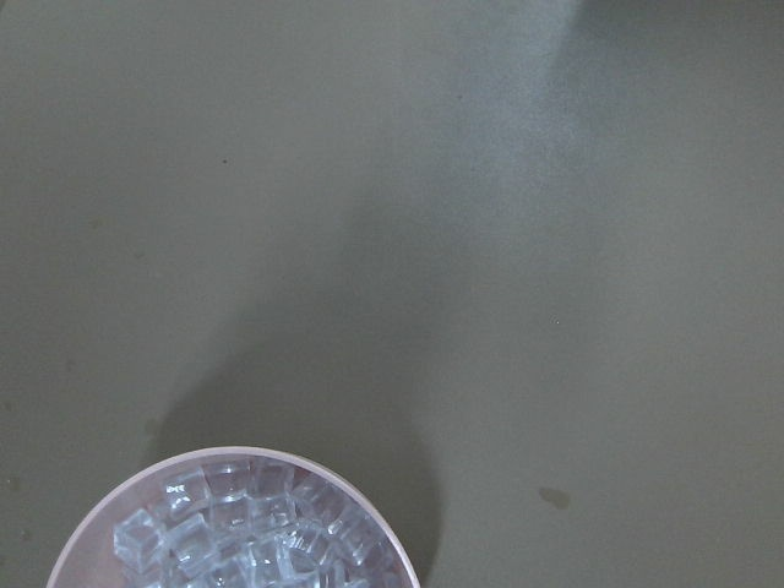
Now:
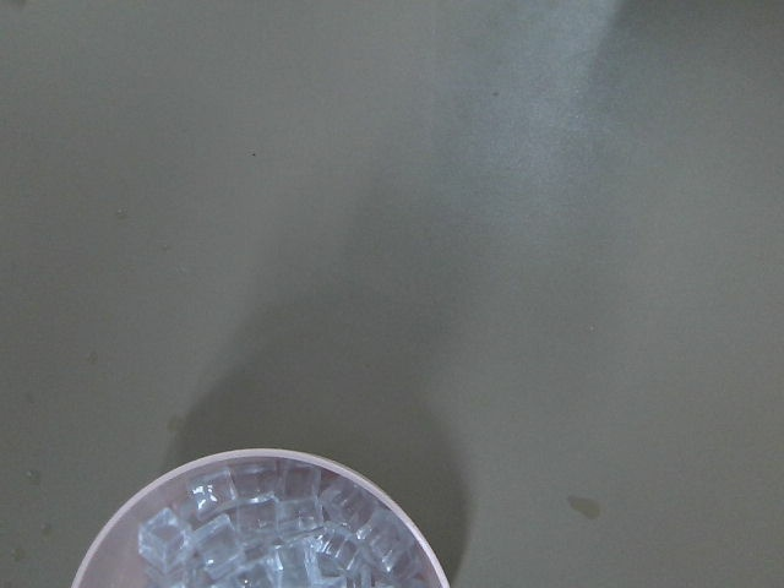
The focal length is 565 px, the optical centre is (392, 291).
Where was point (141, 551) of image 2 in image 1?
[117, 552]
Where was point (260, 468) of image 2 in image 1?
[233, 468]
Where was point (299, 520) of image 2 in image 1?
[272, 516]
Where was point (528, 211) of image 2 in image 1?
[493, 210]
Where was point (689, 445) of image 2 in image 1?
[654, 434]
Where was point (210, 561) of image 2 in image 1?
[184, 559]
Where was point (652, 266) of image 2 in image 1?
[615, 261]
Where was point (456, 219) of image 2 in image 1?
[423, 220]
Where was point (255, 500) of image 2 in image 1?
[229, 499]
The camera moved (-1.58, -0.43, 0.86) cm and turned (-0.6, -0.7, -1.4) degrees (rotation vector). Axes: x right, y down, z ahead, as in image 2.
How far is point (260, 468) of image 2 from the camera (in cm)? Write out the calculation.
Match in image 1: (233, 468)
Lens distortion: small
Corrected for the turn = (233, 468) rotated by (0.6, 0.7, 1.4) degrees = (237, 457)
Parallax in x = 237 - 260 = -23 px
Pixels from centre = 237 - 392 = -155 px
Depth = (focal length * move right - pixels from centre * move ahead) / parallax = (565 * (-1.58) - (-155) * 0.86) / (-23) = (-892.7 - (-133.3)) / (-23) = -759.4 / (-23) = 33.0 cm
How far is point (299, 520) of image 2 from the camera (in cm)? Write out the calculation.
Match in image 1: (272, 516)
Lens distortion: small
Corrected for the turn = (272, 516) rotated by (0.6, 0.7, 1.4) degrees = (274, 506)
Parallax in x = 274 - 299 = -25 px
Pixels from centre = 274 - 392 = -118 px
Depth = (focal length * move right - pixels from centre * move ahead) / parallax = (565 * (-1.58) - (-118) * 0.86) / (-25) = (-892.7 - (-101.48)) / (-25) = -791.22 / (-25) = 31.6 cm
